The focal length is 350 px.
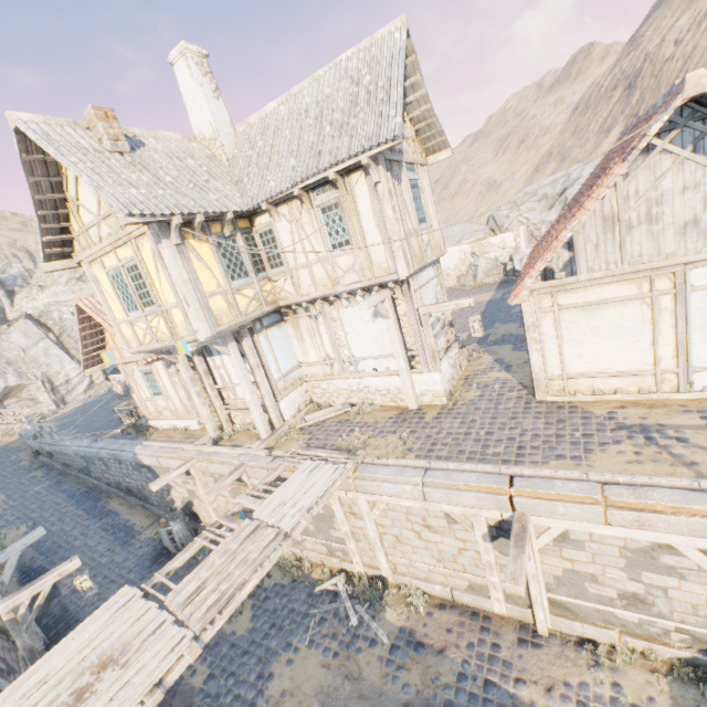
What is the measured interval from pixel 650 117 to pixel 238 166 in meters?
10.6

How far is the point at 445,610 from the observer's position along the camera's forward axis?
8242mm

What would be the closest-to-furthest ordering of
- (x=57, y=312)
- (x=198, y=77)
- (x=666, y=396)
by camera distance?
(x=666, y=396) → (x=198, y=77) → (x=57, y=312)

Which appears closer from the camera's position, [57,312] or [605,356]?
[605,356]

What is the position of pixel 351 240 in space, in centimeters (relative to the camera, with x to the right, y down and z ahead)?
(-4, -306, 955)

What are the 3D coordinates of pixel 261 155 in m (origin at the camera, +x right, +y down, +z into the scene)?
(-2.82, -6.06, 10.80)

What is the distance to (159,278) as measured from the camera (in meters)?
9.12

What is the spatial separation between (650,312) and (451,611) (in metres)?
7.97

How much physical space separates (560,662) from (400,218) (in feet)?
33.1

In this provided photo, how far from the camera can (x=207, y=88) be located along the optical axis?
37.5ft

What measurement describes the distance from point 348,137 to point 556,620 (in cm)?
1156

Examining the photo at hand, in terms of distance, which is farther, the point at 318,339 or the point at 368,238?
the point at 318,339

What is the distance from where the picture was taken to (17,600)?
7.88 meters

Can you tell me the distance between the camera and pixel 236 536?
24.2 ft

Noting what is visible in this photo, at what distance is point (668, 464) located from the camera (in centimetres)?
624

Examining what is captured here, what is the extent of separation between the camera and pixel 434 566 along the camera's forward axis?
8.38 meters

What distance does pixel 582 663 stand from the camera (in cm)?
662

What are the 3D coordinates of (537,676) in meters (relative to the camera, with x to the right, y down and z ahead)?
(3.45, 6.07, 6.64)

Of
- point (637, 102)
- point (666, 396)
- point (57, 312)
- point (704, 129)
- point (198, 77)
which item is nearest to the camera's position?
point (704, 129)

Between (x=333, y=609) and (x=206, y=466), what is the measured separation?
18.8ft

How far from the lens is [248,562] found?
6.57 metres

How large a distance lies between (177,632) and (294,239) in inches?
363

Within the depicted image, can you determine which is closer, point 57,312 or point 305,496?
point 305,496
